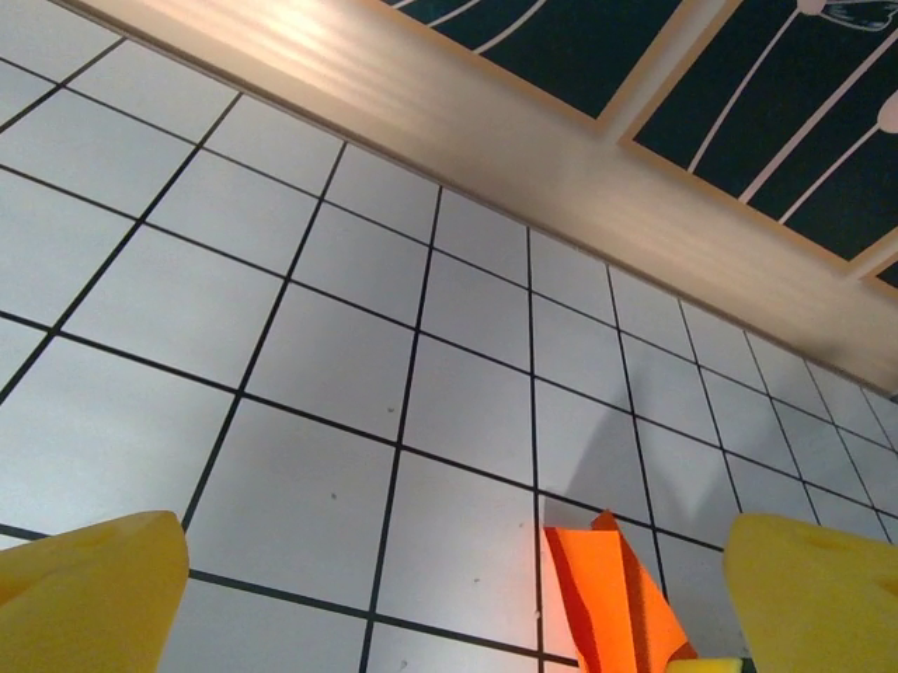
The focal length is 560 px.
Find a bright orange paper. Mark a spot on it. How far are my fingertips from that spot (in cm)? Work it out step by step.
Where the fingertips would meet: at (454, 541), depth ≈ 9.4 cm
Bright orange paper: at (625, 627), depth ≈ 30.4 cm
Forward = object depth − fingertip depth = 30.4 − 9.4 = 21.0 cm
Right of the fingertips ≈ 9.7 cm
Down from the fingertips ≈ 12.5 cm
Total distance = √(forward² + right² + down²) = √(21.0² + 9.7² + 12.5²) = 26.3 cm
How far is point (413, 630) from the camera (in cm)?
28.1
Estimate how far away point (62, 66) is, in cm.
41.2
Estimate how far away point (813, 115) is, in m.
0.512
